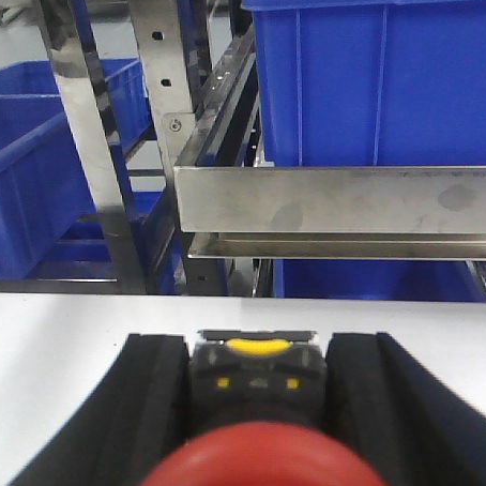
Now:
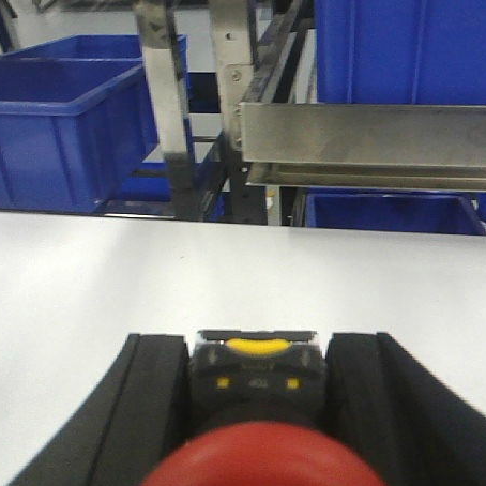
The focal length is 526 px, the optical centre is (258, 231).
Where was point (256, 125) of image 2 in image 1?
[194, 192]
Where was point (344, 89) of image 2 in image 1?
[293, 150]
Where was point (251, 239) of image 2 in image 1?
[198, 314]
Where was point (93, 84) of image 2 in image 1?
[31, 123]
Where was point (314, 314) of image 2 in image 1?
hidden
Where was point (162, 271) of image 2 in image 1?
[92, 362]
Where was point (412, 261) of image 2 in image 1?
hidden
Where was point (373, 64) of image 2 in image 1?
[325, 121]
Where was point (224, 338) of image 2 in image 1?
on the gripper
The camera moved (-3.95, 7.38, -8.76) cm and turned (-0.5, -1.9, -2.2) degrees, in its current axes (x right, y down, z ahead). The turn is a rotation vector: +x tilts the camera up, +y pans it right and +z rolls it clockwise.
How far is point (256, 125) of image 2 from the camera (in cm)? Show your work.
Match in image 1: (194, 192)
Lens distortion: small
Corrected for the turn = (194, 192) rotated by (0.5, 1.9, 2.2) degrees = (213, 185)
Disparity in y = 185 - 125 = 60 px
Pixels from centre = 185 - 231 = -46 px
Depth = (focal length * move down - pixels from centre * move ahead) / disparity = (526 * 7.38 - (-46) * (-8.76)) / 60 = (3881.88 - 402.96) / 60 = 3478.92 / 60 = 58.0 cm
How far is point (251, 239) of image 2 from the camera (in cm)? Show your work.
Match in image 1: (198, 314)
Lens distortion: small
Corrected for the turn = (198, 314) rotated by (0.5, 1.9, 2.2) degrees = (213, 307)
Disparity in y = 307 - 239 = 68 px
Pixels from centre = 307 - 231 = 76 px
Depth = (focal length * move down - pixels from centre * move ahead) / disparity = (526 * 7.38 - 76 * (-8.76)) / 68 = (3881.88 - (-665.76)) / 68 = 4547.64 / 68 = 66.9 cm
